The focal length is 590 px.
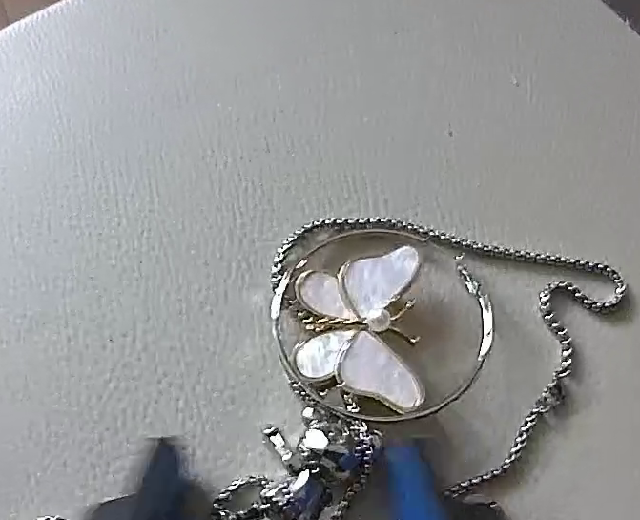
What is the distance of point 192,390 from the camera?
0.126m

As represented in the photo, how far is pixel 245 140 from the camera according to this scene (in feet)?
0.516

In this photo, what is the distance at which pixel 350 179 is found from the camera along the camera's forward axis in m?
0.153

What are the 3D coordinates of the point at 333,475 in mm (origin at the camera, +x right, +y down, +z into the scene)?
(3, 45, 117)

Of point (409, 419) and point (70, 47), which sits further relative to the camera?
point (70, 47)

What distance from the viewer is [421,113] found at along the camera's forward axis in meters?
0.165

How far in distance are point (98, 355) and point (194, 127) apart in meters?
0.068

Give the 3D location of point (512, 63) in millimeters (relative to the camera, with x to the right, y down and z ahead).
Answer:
(63, -64, 177)

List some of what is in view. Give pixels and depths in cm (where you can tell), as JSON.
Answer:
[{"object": "thin silver ring", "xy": [478, 349]}, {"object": "white butterfly brooch", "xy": [363, 330], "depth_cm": 13.1}, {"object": "white table", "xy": [53, 173], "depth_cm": 15.0}]

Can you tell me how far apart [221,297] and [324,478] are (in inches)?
1.90

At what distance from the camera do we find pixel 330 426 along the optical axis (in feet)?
0.402

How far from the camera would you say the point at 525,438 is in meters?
0.125

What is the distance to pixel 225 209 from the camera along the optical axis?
0.147 m

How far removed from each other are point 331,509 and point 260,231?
0.224 feet

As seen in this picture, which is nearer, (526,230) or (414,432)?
(414,432)

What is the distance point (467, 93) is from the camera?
6.68 inches

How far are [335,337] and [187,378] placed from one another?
35mm

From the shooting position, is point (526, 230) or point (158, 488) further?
point (526, 230)
